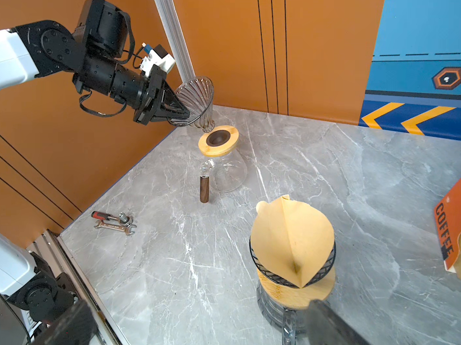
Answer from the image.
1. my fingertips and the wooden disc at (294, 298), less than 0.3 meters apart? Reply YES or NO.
YES
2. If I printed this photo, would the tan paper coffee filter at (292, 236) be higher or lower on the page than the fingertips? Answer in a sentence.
The tan paper coffee filter at (292, 236) is higher in the photo.
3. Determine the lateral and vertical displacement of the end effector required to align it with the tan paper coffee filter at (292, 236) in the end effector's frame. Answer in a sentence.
The alignment correction needed for the tan paper coffee filter at (292, 236) in gripper coordinates is 12.3 centimeters to the right and 9.9 centimeters down.
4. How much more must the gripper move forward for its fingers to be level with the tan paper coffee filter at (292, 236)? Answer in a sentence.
Measured along the approach axis, the fingertips are short of the tan paper coffee filter at (292, 236) by 16.8 centimeters.
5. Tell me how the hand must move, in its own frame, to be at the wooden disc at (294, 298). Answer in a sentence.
In the gripper frame, the offset from the fingertips to the wooden disc at (294, 298) is 11.9 centimeters to the right, 15.5 centimeters down and 12.3 centimeters forward.
